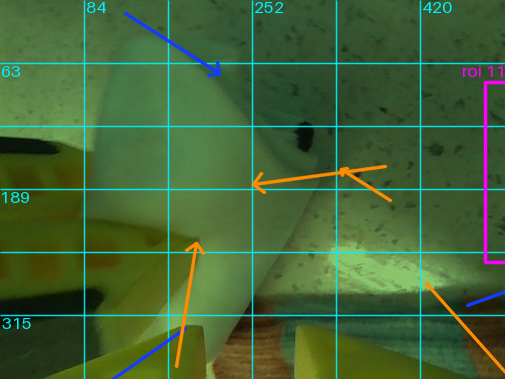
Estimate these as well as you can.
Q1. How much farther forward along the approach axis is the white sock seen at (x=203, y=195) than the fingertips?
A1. 1.9 cm

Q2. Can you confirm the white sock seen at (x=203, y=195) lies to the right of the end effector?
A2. no

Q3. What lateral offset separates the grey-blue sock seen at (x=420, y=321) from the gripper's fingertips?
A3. right by 4.2 cm

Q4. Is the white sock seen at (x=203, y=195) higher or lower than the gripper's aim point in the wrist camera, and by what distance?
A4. up by 2.7 cm

